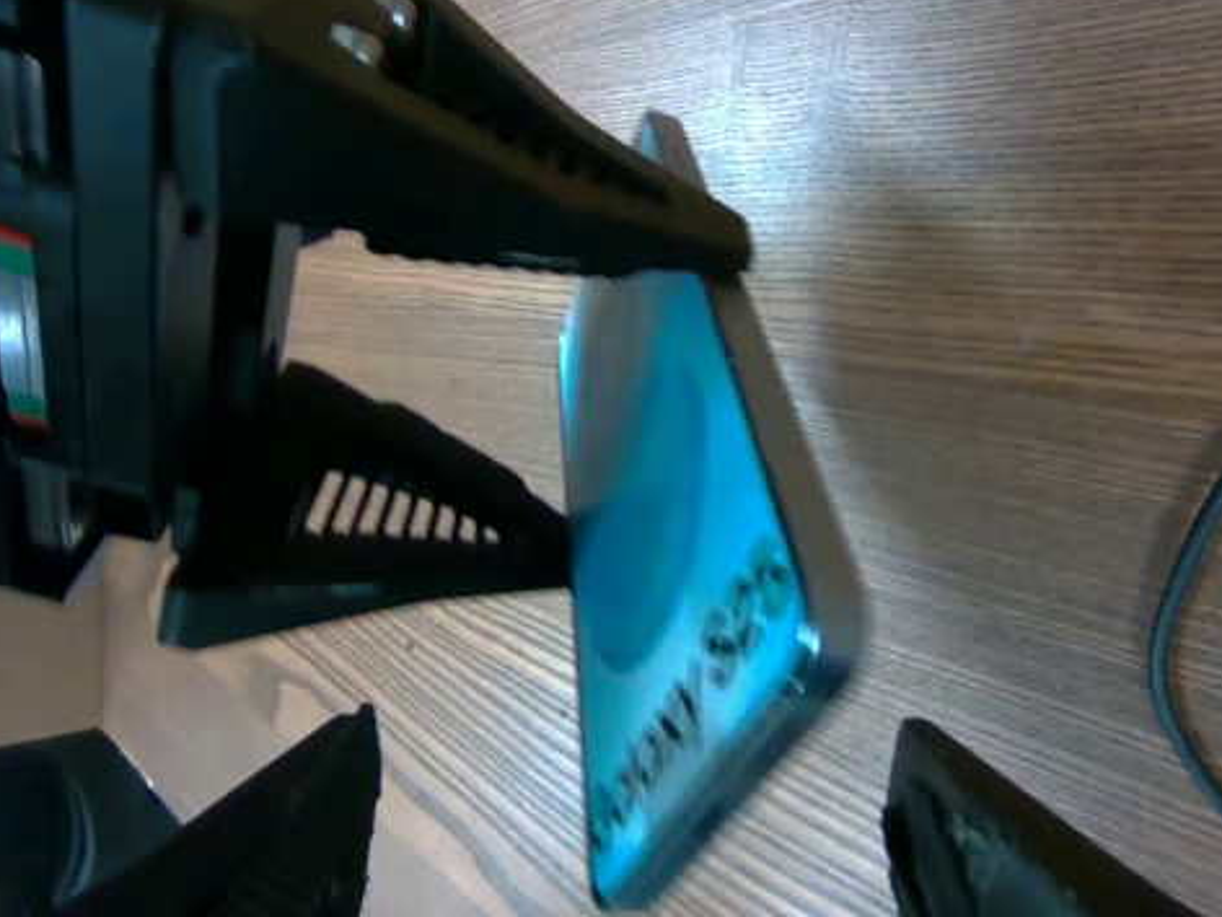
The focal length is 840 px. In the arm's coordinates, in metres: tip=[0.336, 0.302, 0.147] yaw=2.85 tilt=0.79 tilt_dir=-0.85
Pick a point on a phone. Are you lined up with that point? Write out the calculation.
Phone: pixel (721, 610)
Where the gripper would land if it went straight down: (663, 742)
Error right in the picture ≈ 0.007 m
Error up in the picture ≈ 0.017 m
Picture right, in the arm's axes = (cos(yaw), sin(yaw)) = (cos(2.85), sin(2.85)) = (-0.958, 0.287)
Picture up, in the arm's axes = (-sin(yaw), cos(yaw)) = (-0.287, -0.958)
Move = error right × picture right + error up × picture up = 0.007 × (-0.958, 0.287) + 0.017 × (-0.287, -0.958) = (-0.012, -0.014) m
Goal = tip + move = (0.336, 0.302) + (-0.012, -0.014) = (0.324, 0.288) m
Length of the move = √((-0.012)² + (-0.014)²) = 0.018 m
Lined up (within 0.02 m)? 0.018 < 0.02, so yes
